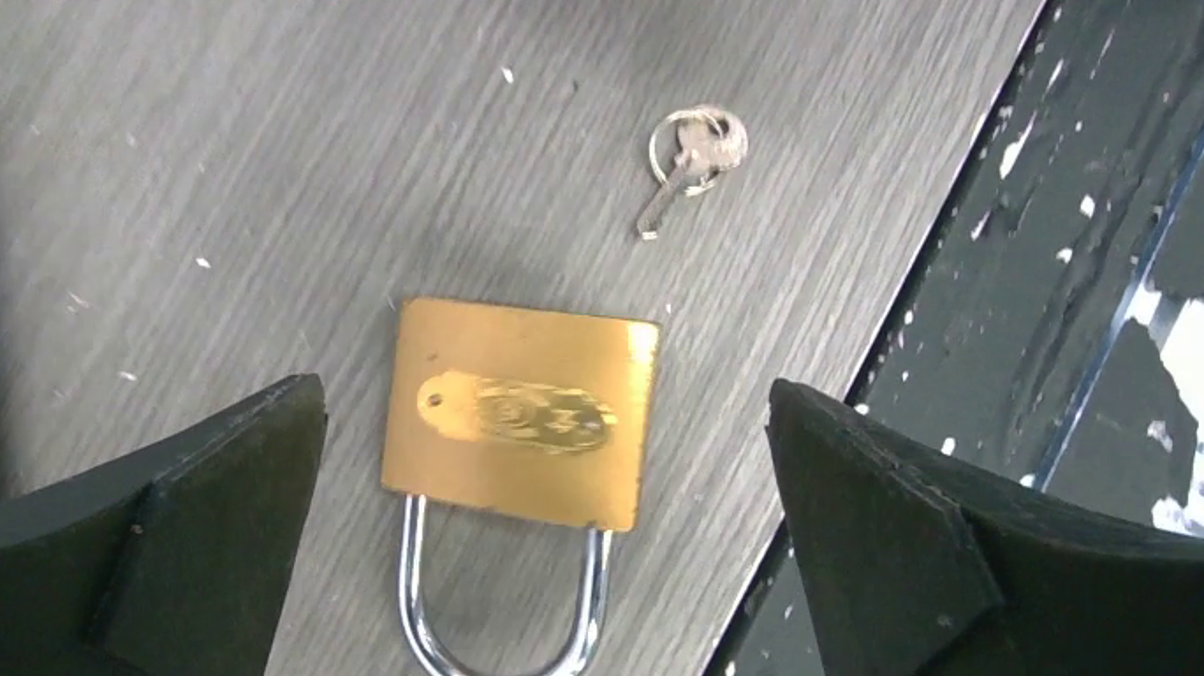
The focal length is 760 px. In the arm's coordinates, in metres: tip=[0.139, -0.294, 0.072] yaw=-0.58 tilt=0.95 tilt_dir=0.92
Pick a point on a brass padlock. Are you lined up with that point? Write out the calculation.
Brass padlock: at (518, 407)
Going straight down, the gripper lands at: (529, 389)
Offset right in the picture ≈ -0.002 m
Offset up in the picture ≈ -0.004 m
Picture right, in the arm's axes = (cos(yaw), sin(yaw)) = (cos(-0.58), sin(-0.58)) = (0.836, -0.548)
Picture up, in the arm's axes = (-sin(yaw), cos(yaw)) = (0.548, 0.836)
Move = offset right × picture right + offset up × picture up = -0.002 × (0.836, -0.548) + (-0.004) × (0.548, 0.836) = (-0.004, -0.002) m
New position = tip + move = (0.139, -0.294) + (-0.004, -0.002) = (0.135, -0.296) m
Length of the move = √((-0.004)² + (-0.002)²) = 0.004 m
Lined up (within 0.02 m)? 0.004 < 0.02, so yes
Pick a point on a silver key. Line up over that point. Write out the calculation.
Silver key: at (710, 132)
Going straight down, the gripper lands at: (529, 389)
Offset right in the picture ≈ 0.052 m
Offset up in the picture ≈ 0.070 m
Picture right, in the arm's axes = (cos(yaw), sin(yaw)) = (cos(-0.58), sin(-0.58)) = (0.836, -0.548)
Picture up, in the arm's axes = (-sin(yaw), cos(yaw)) = (0.548, 0.836)
Move = offset right × picture right + offset up × picture up = 0.052 × (0.836, -0.548) + 0.070 × (0.548, 0.836) = (0.082, 0.030) m
New position = tip + move = (0.139, -0.294) + (0.082, 0.030) = (0.221, -0.264) m
Length of the move = √(0.082² + 0.030²) = 0.087 m
Lined up already (within 0.02 m)? 0.087 ≥ 0.02, so no
